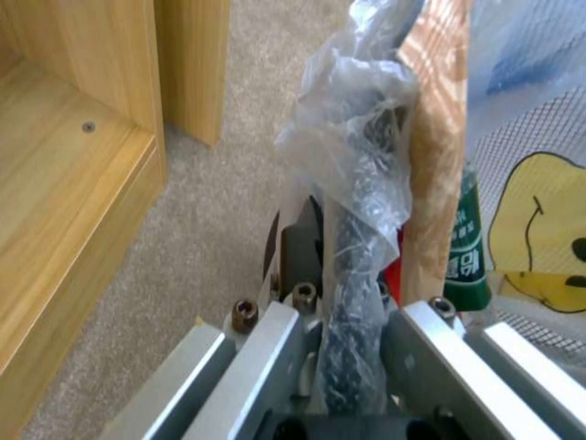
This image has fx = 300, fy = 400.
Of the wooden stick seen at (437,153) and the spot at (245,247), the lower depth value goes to the wooden stick seen at (437,153).
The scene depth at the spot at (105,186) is 34.4 centimeters.
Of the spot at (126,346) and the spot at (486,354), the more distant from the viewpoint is the spot at (126,346).
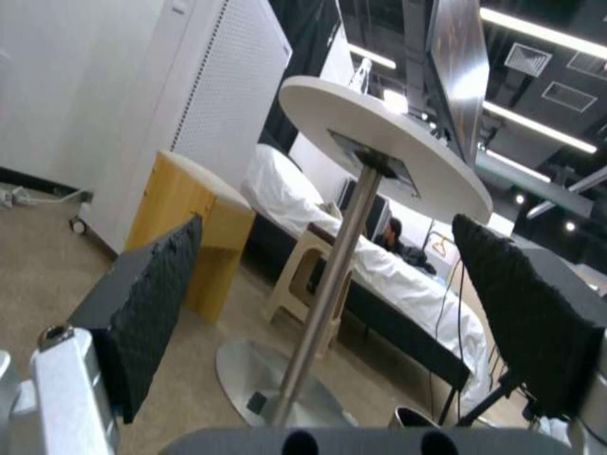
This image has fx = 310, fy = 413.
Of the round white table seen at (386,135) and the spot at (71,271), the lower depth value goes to the round white table seen at (386,135).
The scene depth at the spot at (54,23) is 128.1 centimeters.
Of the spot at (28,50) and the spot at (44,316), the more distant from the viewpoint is the spot at (28,50).
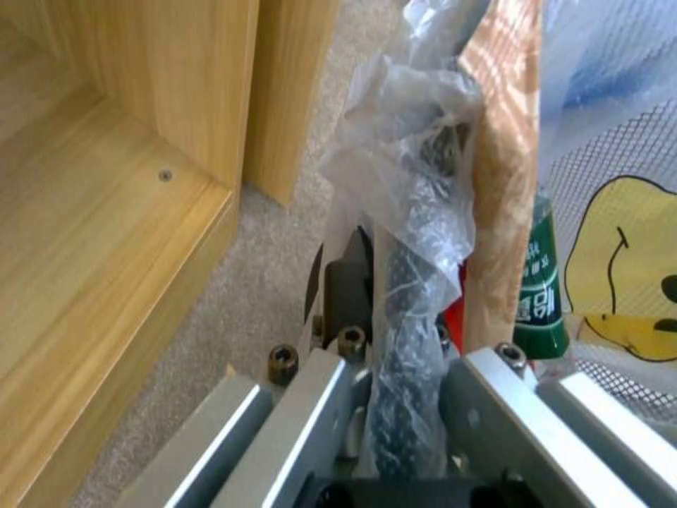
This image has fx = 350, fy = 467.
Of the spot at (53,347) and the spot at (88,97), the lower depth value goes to the spot at (53,347).
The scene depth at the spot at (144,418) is 37.6 centimeters.
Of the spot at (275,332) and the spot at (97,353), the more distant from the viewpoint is the spot at (275,332).
